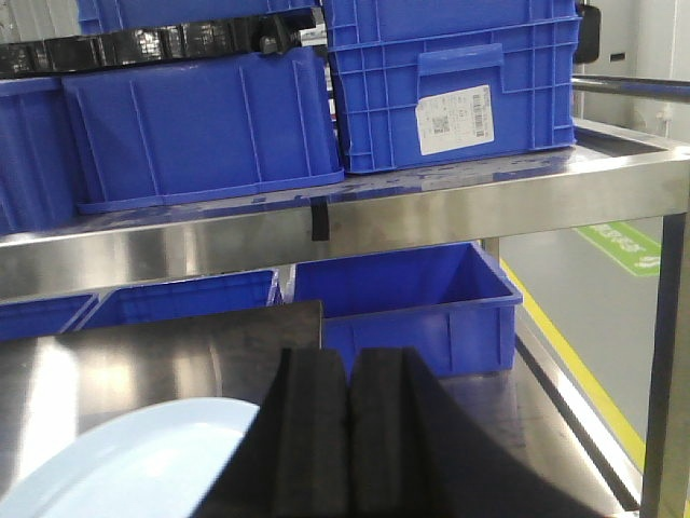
Prompt: Can you tell how far the spot at pixel <342, 210> is from the camera in centimetres?
Response: 54.0 centimetres

Prompt: What's the depth to the spot at pixel <578, 474> in centimetres?
Response: 83.6 centimetres

Prompt: Which of the white label at <453, 114> or the spot at pixel <437, 336> is the shorter distance from the camera?
Response: the white label at <453, 114>

